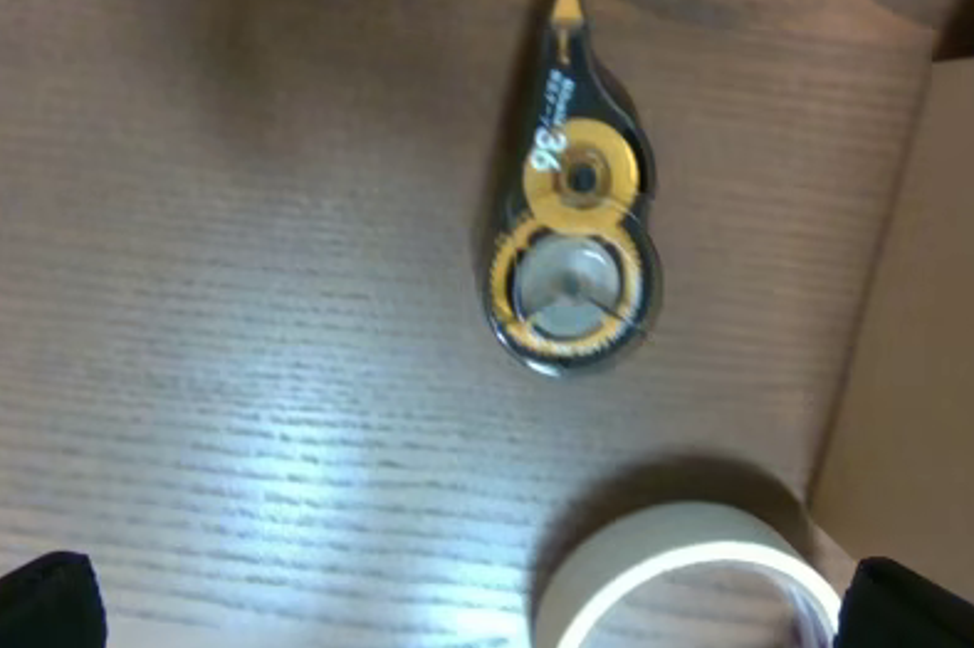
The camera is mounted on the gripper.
how far left or right do the fingers have to go to be in line with the white tape roll at <690, 535>
1: left: 62 mm 2: right: 62 mm
Answer: 2
Please estimate how far the white tape roll at <690, 535> lies ahead of the gripper tips along its pointing axis.
1: 15 mm 2: 53 mm 3: 29 mm 4: 100 mm
Answer: 4
The gripper needs to line up with the black-and-yellow correction tape dispenser at <574, 270>; what side-to-side move does that take?
1: right: 28 mm 2: left: 28 mm
Answer: 1
How far does the camera sit from the black-and-yellow correction tape dispenser at <574, 270>?
1: 20 mm 2: 205 mm 3: 44 mm 4: 95 mm
Answer: 2
